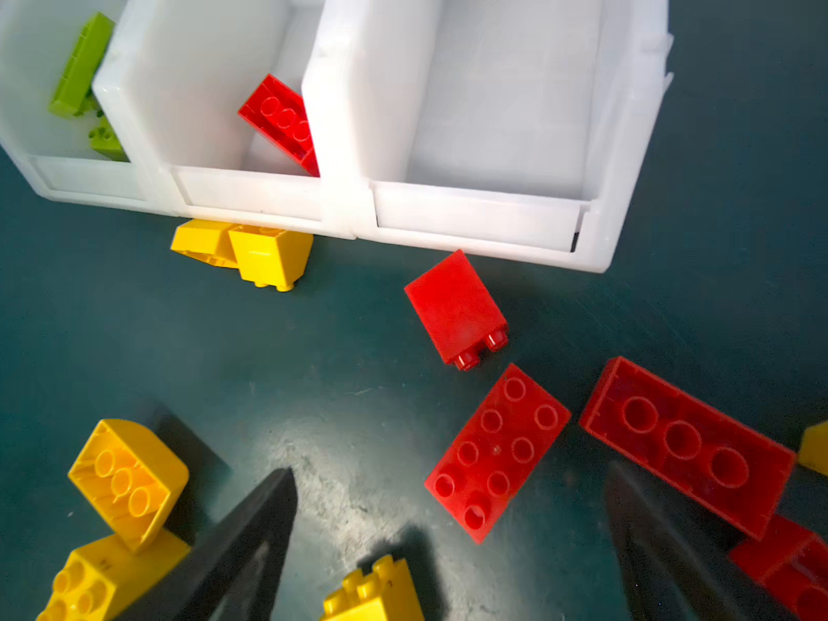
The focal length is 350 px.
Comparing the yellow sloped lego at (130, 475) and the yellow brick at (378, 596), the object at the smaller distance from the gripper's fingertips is the yellow brick.
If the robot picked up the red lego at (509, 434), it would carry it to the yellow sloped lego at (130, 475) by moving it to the left in the frame.
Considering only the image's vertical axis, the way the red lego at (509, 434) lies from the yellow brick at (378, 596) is up.
